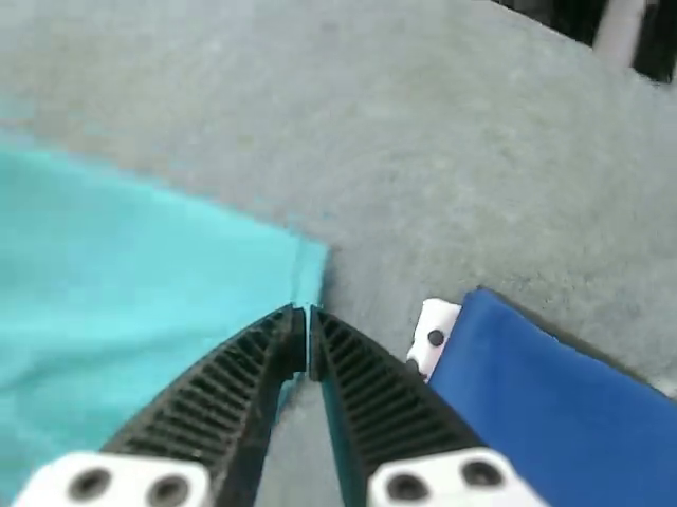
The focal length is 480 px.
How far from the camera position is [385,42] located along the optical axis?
0.30 meters

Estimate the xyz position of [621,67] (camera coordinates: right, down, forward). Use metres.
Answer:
(0.195, -0.122, 0.324)

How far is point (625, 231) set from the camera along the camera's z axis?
1.015ft

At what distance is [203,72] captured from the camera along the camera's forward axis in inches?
11.34

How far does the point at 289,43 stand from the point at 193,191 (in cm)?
11.0

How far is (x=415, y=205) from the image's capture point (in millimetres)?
294

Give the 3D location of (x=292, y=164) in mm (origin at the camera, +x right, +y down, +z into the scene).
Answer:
(-24, -50, 287)

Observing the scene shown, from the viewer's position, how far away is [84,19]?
28.4 centimetres

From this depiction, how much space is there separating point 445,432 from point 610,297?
0.872 ft

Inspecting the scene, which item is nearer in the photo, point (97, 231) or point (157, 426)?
point (157, 426)

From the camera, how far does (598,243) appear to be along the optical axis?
1.004 ft

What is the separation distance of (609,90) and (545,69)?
0.154 ft

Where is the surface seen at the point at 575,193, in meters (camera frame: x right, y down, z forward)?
(0.156, -0.035, 0.308)

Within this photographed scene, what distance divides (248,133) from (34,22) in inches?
5.49

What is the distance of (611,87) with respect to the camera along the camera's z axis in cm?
32.1

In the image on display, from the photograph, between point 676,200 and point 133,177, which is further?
point 676,200

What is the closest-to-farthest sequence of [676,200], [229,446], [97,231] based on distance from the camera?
1. [229,446]
2. [97,231]
3. [676,200]

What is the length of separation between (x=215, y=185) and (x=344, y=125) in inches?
3.40

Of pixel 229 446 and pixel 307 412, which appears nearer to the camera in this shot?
pixel 229 446

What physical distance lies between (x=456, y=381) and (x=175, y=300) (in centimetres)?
15.6

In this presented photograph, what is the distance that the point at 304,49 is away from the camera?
0.977 feet

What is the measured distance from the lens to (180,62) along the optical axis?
287 millimetres

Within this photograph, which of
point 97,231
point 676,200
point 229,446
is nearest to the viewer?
point 229,446
